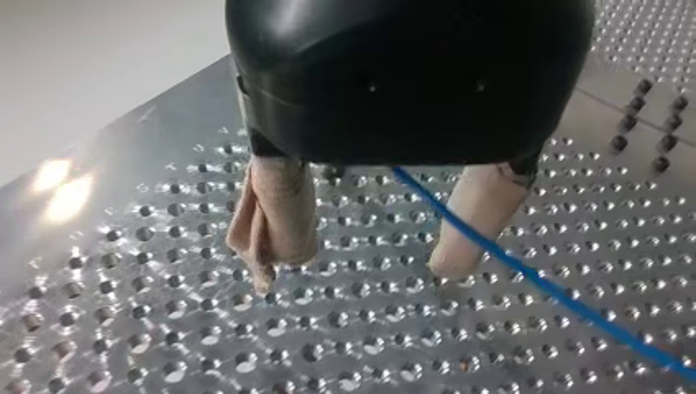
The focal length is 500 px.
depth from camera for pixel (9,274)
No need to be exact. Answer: approximately 22cm
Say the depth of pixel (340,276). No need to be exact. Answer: approximately 25cm
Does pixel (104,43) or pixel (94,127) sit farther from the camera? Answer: pixel (104,43)
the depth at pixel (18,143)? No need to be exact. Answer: approximately 27cm
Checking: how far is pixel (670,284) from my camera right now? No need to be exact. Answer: approximately 28cm
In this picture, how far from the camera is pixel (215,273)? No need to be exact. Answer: approximately 24cm
